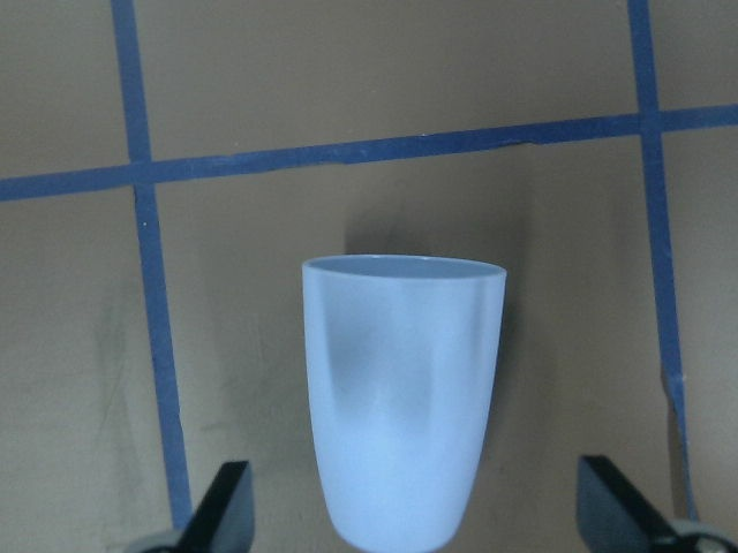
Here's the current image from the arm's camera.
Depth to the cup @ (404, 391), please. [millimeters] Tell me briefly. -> The camera sees the cup @ (404, 391) at a depth of 186 mm.
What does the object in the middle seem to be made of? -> It looks like smooth plastic.
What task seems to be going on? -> The gripper seems to be approaching the cup, perhaps to pick it up, though the photo alone doesn't make that certain.
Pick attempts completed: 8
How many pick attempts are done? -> 8 pick attempts have been completed.
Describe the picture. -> A pale blue cup is on a grey-brown surface marked with crossing dark blue lines, with dark gripper fingertips at the bottom edge.
